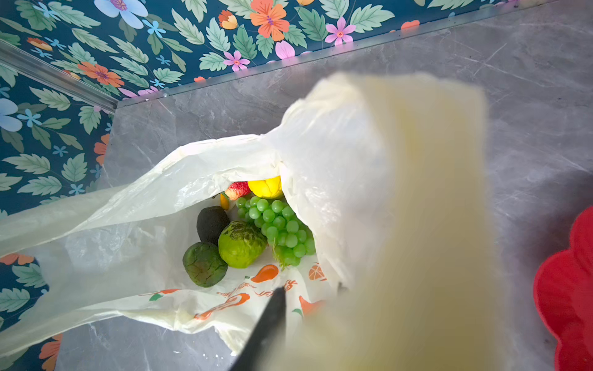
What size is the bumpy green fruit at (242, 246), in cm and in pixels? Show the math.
Actual span ≈ 6.6 cm
Edges: (225, 228), (255, 259)
Apparent span = √((255 − 225)² + (259 − 228)²) = 43 px
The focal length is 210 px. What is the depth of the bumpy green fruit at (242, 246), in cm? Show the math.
Distance = focal length × actual span / apparent span = 210 × 6.6 / 43 = 32.2 cm
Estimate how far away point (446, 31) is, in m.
0.359
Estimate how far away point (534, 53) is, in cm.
30.9
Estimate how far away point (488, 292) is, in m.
0.267
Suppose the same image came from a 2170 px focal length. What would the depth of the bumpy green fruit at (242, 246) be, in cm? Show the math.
Distance = focal length × actual span / apparent span = 2170 × 6.6 / 43 = 333.1 cm
